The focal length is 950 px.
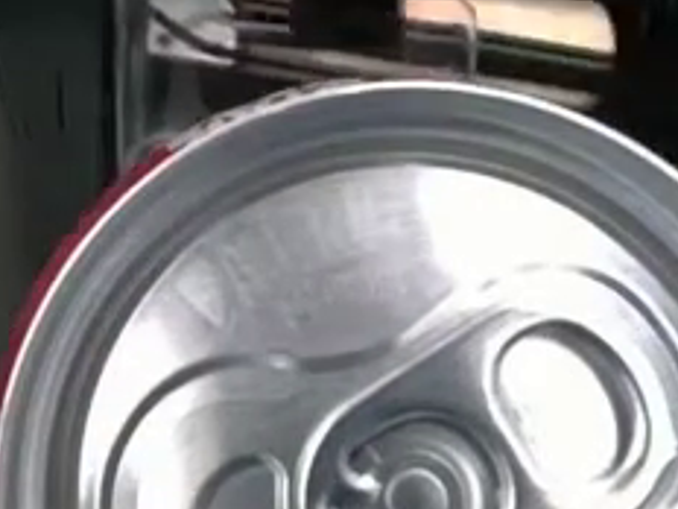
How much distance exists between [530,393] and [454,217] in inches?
0.50

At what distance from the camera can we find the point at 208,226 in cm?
6.8

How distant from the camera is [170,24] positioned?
1.706ft

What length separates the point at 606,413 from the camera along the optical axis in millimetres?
65

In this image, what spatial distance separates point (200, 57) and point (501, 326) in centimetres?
47.8

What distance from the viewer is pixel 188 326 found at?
67 mm

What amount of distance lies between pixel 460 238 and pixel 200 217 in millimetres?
18

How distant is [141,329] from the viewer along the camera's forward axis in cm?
6.6

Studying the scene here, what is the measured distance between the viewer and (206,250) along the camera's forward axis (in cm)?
6.8

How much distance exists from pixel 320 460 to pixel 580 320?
19 mm

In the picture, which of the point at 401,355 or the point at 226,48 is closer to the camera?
the point at 401,355

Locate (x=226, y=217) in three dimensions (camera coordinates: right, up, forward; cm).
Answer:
(-0.8, 0.3, 6.8)

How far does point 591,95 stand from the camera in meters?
0.60

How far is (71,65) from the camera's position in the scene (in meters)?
0.12

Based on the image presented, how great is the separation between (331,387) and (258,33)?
0.50m

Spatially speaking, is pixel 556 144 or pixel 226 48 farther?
pixel 226 48

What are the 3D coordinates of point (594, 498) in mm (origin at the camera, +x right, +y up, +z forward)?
(16, -16, 64)

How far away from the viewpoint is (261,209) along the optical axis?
2.70 inches

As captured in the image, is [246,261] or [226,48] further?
[226,48]

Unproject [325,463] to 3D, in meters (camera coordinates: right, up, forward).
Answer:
(-0.001, -0.014, 0.064)
